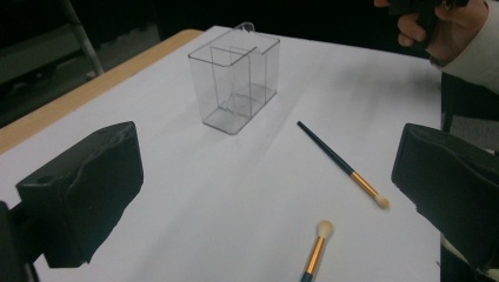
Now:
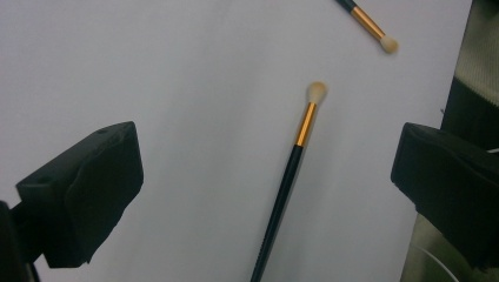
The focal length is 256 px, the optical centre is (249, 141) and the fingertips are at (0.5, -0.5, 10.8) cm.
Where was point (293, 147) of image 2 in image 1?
[304, 274]
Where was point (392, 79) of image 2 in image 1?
[388, 228]
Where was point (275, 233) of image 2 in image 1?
out of view
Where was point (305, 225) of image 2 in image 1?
out of view
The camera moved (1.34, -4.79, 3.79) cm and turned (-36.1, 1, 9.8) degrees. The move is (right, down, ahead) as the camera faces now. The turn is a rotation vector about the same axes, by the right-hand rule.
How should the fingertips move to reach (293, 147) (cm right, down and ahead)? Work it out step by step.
Match in image 1: (304, 274)
Lens distortion: small
With the camera's turn undone = (304, 274) rotated by (36.1, -1, -9.8) degrees = (301, 93)
Shift in y = 93 − 147 = -54 px
Pixels from centre = 93 − 141 = -48 px
Depth = (focal length × move down − pixels from centre × move ahead) / shift = (256 × (-4.79) − (-48) × 3.79) / (-54) = (-1226.24 − (-181.92)) / (-54) = -1044.32 / (-54) = 19.3 cm
Right of the camera = (x − centre x) × depth / focal length = (293 − 249) × 19.3 / 256 = 3.3 cm
Down from the camera = (y − centre y) × depth / focal length = (147 − 141) × 19.3 / 256 = 0.5 cm
From the fingertips = (right, down, depth) − fingertips = (3.3, 0.5, 19.3) − (0.5, -0.5, 10.8) = (2.8, 1.0, 8.5) cm
Is that point where the fingertips would close? no
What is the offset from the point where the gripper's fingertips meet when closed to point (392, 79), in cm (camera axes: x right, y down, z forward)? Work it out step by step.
Match in image 1: (388, 228)
Lens distortion: small
With the camera's turn undone = (388, 228) rotated by (36.1, -1, -9.8) degrees = (383, 36)
Shift in y = 36 − 79 = -43 px
Pixels from centre = 36 − 141 = -105 px
Depth = (focal length × move down − pixels from centre × move ahead) / shift = (256 × (-4.79) − (-105) × 3.79) / (-43) = (-1226.24 − (-397.95)) / (-43) = -828.29 / (-43) = 19.3 cm
Right of the camera = (x − centre x) × depth / focal length = (392 − 249) × 19.3 / 256 = 10.8 cm
Down from the camera = (y − centre y) × depth / focal length = (79 − 141) × 19.3 / 256 = -4.7 cm
From the fingertips = (right, down, depth) − fingertips = (10.8, -4.7, 19.3) − (0.5, -0.5, 10.8) = (10.3, -4.2, 8.5) cm
Is that point where the fingertips would close? no
